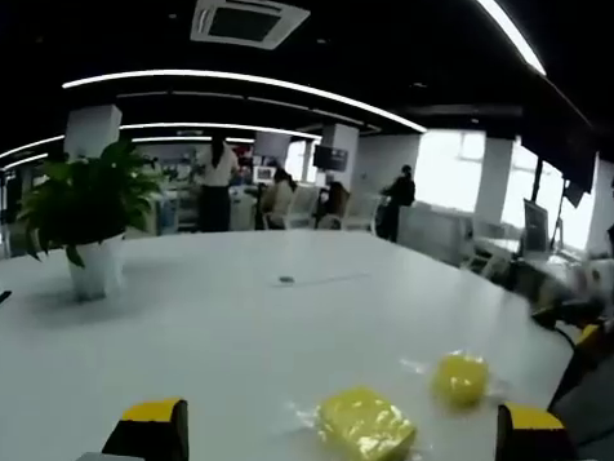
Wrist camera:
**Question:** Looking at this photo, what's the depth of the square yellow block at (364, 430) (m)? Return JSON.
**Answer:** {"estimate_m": 0.198}

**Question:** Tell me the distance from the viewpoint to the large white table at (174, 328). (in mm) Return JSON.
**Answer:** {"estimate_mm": 400}

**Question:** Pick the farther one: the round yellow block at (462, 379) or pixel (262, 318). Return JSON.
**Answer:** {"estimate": "pixel (262, 318)"}

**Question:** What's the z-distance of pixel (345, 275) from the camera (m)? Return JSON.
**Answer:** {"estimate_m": 0.734}

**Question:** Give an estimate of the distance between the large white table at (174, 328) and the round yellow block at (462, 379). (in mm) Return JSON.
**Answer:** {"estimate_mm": 444}

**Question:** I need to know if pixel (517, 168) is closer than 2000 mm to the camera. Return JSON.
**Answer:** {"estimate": false}

